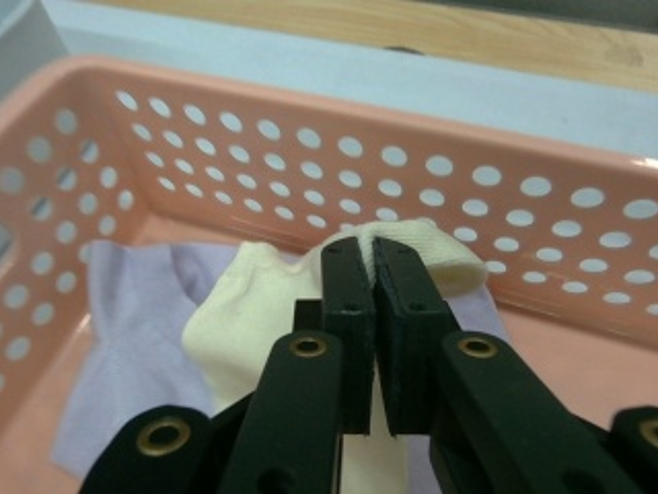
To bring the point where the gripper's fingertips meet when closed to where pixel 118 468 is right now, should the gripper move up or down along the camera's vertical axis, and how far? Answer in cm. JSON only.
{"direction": "down", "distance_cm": 1.9}

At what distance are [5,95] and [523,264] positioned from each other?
0.753 feet

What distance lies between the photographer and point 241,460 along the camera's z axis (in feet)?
0.163

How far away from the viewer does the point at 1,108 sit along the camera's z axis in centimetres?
15.1

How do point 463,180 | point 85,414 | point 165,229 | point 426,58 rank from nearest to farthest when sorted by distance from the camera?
point 463,180 → point 85,414 → point 165,229 → point 426,58

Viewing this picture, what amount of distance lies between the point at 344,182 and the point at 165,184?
92 mm

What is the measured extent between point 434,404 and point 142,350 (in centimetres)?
13.3

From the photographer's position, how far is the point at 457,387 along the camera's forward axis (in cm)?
6.5

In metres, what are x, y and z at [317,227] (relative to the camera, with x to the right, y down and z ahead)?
(-0.005, -0.008, 0.193)

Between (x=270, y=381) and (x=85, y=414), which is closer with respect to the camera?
(x=270, y=381)

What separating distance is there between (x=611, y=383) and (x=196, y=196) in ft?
0.621

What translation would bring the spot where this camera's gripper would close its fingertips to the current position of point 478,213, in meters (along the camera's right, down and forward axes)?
(0.043, -0.018, 0.042)

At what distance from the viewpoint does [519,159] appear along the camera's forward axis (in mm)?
132

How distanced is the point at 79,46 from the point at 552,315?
1.133 feet

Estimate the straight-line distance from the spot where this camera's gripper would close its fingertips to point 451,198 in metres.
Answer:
0.058

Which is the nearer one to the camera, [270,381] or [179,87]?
[270,381]

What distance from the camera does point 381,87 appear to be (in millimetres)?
270

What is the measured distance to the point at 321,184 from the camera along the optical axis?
0.559 ft

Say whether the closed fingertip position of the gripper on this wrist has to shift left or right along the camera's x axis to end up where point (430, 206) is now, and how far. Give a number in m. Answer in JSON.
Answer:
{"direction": "right", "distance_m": 0.028}

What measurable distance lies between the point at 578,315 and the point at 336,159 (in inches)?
4.57

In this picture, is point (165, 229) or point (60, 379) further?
point (165, 229)

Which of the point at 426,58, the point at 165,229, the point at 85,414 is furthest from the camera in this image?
the point at 426,58

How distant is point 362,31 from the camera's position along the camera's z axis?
33.2 centimetres

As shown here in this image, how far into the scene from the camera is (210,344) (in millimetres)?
139

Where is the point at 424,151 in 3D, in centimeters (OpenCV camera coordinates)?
(3.0, -3.0, 14.1)

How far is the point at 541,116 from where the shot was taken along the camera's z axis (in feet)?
0.817

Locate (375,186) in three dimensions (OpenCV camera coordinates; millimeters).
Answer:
(17, -22, 161)
